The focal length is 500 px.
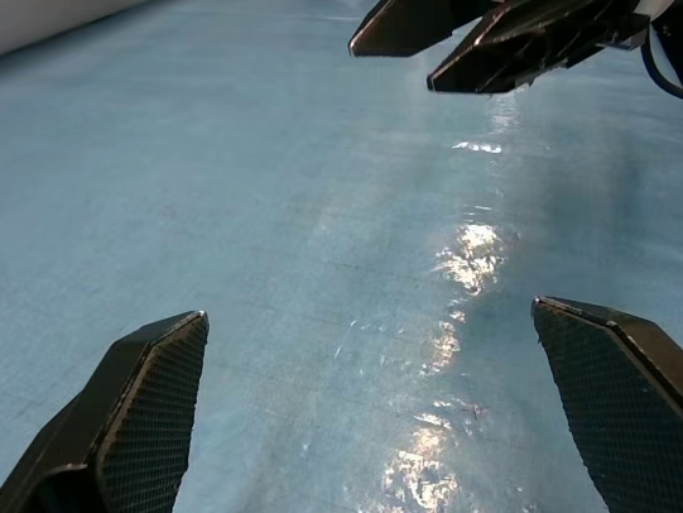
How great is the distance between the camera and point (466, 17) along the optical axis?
21.7cm

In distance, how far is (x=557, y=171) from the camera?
291 millimetres

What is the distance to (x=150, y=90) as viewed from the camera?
41.1cm

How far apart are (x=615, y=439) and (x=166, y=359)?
73mm

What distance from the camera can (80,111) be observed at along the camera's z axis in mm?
381

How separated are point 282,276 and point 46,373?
104mm

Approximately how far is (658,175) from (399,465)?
0.771 ft

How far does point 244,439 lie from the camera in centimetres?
16.6

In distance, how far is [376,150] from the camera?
1.039 feet

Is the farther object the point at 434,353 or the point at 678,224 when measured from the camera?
the point at 678,224

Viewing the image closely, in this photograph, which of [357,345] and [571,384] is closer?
[571,384]

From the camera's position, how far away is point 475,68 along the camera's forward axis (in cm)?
15.3

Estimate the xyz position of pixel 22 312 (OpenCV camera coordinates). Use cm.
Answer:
(-14.3, 2.5, 21.6)

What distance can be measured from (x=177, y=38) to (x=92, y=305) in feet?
1.306

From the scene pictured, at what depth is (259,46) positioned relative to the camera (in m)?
0.489

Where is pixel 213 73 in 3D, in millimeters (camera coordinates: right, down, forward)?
(-113, -162, 435)

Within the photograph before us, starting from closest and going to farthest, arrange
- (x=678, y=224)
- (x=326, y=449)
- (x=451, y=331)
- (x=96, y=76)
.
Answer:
(x=326, y=449) < (x=451, y=331) < (x=678, y=224) < (x=96, y=76)

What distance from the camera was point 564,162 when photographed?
0.980 ft

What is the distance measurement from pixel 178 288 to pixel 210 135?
155mm

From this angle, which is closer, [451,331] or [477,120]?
[451,331]

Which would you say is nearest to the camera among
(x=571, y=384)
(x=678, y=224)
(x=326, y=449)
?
(x=571, y=384)

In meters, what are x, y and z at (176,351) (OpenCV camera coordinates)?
(-0.029, 0.017, 0.087)

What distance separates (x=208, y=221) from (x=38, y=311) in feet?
0.300
